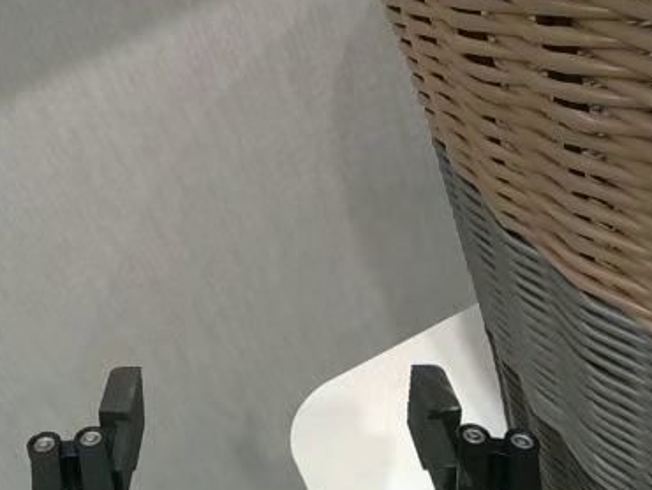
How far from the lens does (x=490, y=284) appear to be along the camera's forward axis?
327 mm

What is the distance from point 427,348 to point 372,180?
156mm

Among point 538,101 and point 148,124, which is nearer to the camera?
point 538,101

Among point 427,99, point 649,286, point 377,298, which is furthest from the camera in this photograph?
point 377,298

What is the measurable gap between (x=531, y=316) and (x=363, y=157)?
321mm

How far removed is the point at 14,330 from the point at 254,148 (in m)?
0.250

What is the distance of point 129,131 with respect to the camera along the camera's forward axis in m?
0.511

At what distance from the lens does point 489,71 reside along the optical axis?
235mm

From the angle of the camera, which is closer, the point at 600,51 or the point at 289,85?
the point at 600,51

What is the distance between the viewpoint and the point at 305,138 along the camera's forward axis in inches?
22.53

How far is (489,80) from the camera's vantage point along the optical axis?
23.8cm

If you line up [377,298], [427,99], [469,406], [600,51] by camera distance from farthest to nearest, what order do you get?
1. [377,298]
2. [469,406]
3. [427,99]
4. [600,51]

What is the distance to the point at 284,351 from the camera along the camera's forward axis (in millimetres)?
673

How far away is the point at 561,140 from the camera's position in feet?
0.733

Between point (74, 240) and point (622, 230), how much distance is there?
42.7cm

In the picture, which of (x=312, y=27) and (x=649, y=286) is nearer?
(x=649, y=286)

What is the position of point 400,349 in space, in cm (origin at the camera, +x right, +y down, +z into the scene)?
(5.5, 7.9, 55.2)

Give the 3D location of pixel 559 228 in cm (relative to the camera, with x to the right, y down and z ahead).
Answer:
(8.0, -0.6, 25.3)

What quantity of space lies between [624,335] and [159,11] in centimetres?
37.3

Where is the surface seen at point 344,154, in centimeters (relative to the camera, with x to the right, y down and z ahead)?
(1.5, -7.8, 59.3)

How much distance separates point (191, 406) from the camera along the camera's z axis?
66.2 centimetres

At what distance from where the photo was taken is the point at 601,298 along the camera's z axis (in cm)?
25.5

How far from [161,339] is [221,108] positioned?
0.217 m
